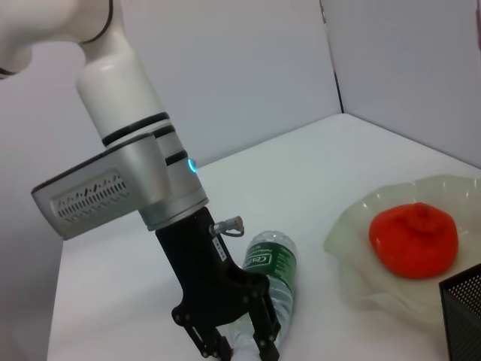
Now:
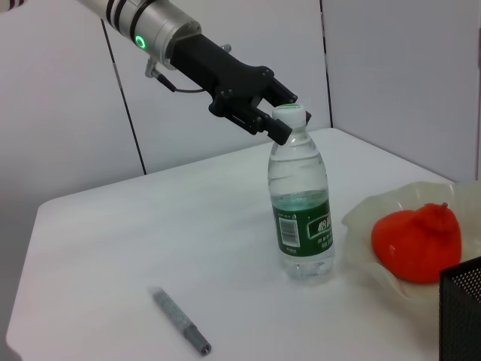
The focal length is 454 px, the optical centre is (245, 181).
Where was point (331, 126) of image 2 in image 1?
[342, 112]
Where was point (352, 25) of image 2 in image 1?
[350, 10]
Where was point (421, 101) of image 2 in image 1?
[426, 85]
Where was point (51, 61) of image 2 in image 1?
[58, 84]
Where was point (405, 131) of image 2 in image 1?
[414, 115]
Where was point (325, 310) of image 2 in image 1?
[340, 314]
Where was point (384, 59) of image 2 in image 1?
[385, 43]
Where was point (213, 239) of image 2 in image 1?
[229, 246]
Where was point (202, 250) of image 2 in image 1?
hidden
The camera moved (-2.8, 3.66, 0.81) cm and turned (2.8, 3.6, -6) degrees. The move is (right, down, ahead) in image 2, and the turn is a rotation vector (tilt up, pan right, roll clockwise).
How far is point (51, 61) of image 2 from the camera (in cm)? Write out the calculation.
In image 1: (58, 84)
Lens distortion: small
Corrected for the turn = (58, 84) rotated by (-2.8, -3.6, 6) degrees = (36, 84)
Parallax in y = 84 - 61 = 23 px
Pixels from centre = 84 - 181 = -97 px
Depth = (focal length * move down - pixels from centre * move ahead) / parallax = (454 * 3.66 - (-97) * 0.81) / 23 = (1661.64 - (-78.57)) / 23 = 1740.21 / 23 = 75.7 cm
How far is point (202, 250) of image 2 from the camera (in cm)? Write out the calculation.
In image 1: hidden, so can't triangulate
Estimated depth ≈ 59.0 cm
